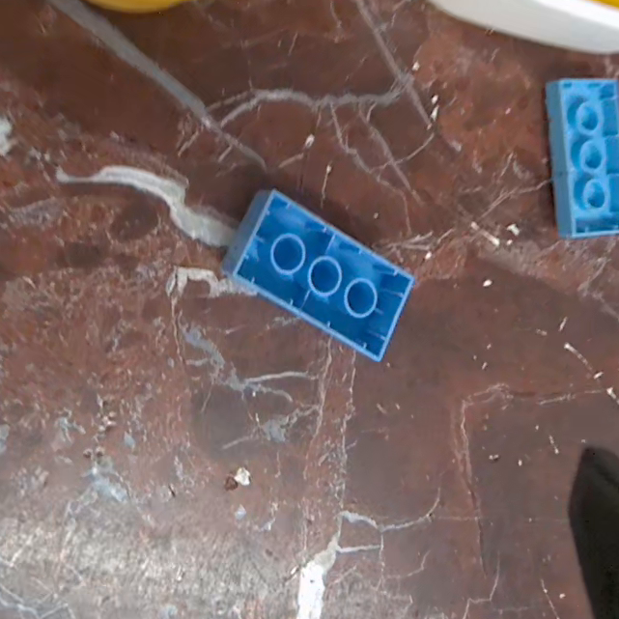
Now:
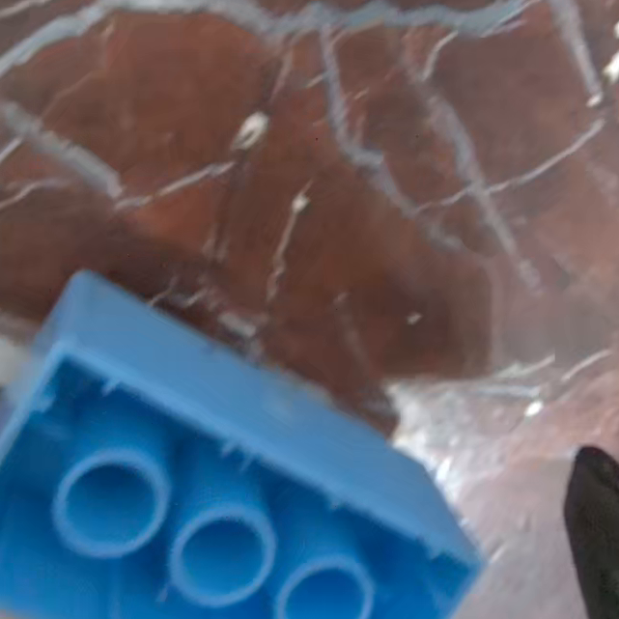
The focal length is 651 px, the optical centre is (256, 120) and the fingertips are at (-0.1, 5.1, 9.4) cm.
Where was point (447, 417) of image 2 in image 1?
[394, 259]
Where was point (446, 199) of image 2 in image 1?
[381, 166]
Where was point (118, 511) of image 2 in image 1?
[290, 258]
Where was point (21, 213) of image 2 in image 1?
[232, 175]
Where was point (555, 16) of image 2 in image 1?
[409, 96]
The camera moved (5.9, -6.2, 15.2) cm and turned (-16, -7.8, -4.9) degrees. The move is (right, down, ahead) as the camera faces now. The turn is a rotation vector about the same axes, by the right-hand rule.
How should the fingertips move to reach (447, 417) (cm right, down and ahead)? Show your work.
Same point in image 1: (394, 259)
Lens distortion: small
Without the rotation = (394, 259) rotated by (16, 7.8, 4.9) degrees = (481, 92)
Parallax in y = 92 - 417 = -325 px
Pixels from centre = 92 - 120 = -28 px
Depth = (focal length * move down - pixels from centre * move ahead) / parallax = (651 * (-6.2) - (-28) * 15.2) / (-325) = (-4036.2 - (-425.6)) / (-325) = -3610.6 / (-325) = 11.1 cm
Right of the camera: about 3.3 cm
Down from the camera: about 4.7 cm
From the fingertips = (right, down, depth) - fingertips = (3.3, 4.7, 11.1) - (-0.1, 5.1, 9.4) = (3.4, -0.4, 1.7) cm
If I closed now, would that point be between the fingertips? no
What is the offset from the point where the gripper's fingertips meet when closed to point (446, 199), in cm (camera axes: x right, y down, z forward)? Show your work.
Same point in image 1: (381, 166)
Lens distortion: small
Without the rotation = (381, 166) rotated by (16, 7.8, 4.9) degrees = (483, -4)
Parallax in y = -4 - 199 = -203 px
Pixels from centre = -4 - 120 = -124 px
Depth = (focal length * move down - pixels from centre * move ahead) / parallax = (651 * (-6.2) - (-124) * 15.2) / (-203) = (-4036.2 - (-1884.8)) / (-203) = -2151.4 / (-203) = 10.6 cm
Right of the camera = (x - centre x) * depth / focal length = (446 - 256) * 10.6 / 651 = 3.1 cm
Down from the camera = (y - centre y) * depth / focal length = (199 - 120) * 10.6 / 651 = 1.3 cm
From the fingertips = (right, down, depth) - fingertips = (3.1, 1.3, 10.6) - (-0.1, 5.1, 9.4) = (3.2, -3.8, 1.2) cm
If I closed now, would that point be between the fingertips? no
